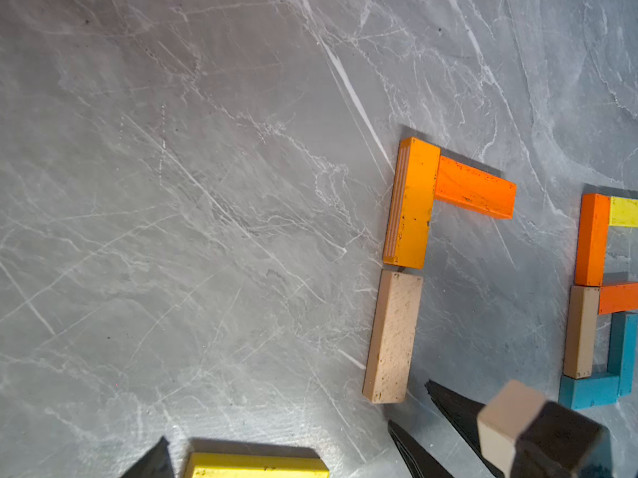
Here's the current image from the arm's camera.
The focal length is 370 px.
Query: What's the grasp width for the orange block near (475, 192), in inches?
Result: 1.3in
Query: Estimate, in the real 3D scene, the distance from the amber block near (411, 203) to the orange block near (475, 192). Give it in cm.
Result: 6.4cm
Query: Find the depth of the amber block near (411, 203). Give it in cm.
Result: 26.6cm
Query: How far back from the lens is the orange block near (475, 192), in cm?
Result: 29.5cm
